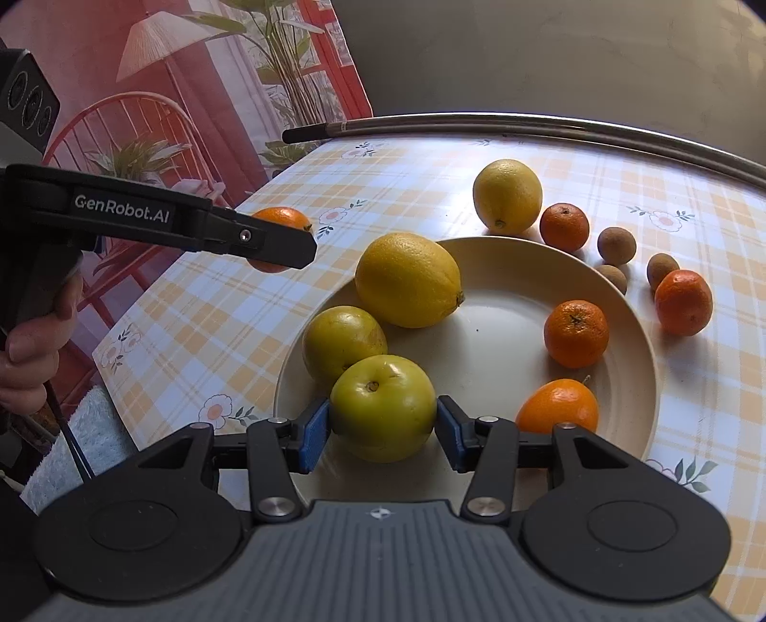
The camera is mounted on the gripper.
<question>If a strip of tape covers one side edge of the picture far enough to hide the green apple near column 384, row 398 but not the yellow fruit near column 506, row 188, which edge is it on: right or left?
(1) right
(2) left</question>
<answer>2</answer>
<question>If this picture were rotated 90 degrees clockwise, which of the green apple or the yellow fruit near column 506, row 188 would be further left?
(1) the green apple
(2) the yellow fruit</question>
<answer>1</answer>
<question>If the photo were rotated 180 degrees, would the yellow fruit near column 506, row 188 be to the left or right of the green apple?
(1) left
(2) right</question>
<answer>1</answer>
<question>Does reaching the yellow-green fruit near column 408, row 279 with the camera take a longer move than reaching the green apple?
(1) yes
(2) no</question>
<answer>1</answer>
